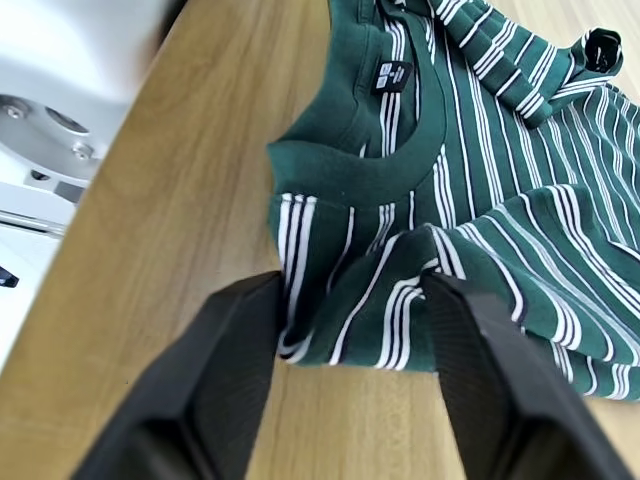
[INFO] the little neck label located at [392, 74] range from camera: 17 cm
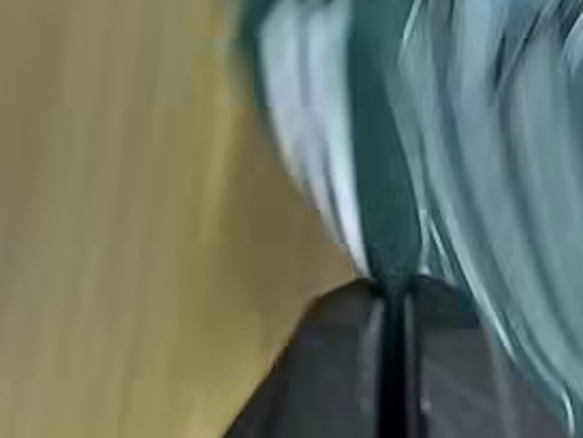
[INFO] pixel [453, 377] range from camera: 7 cm
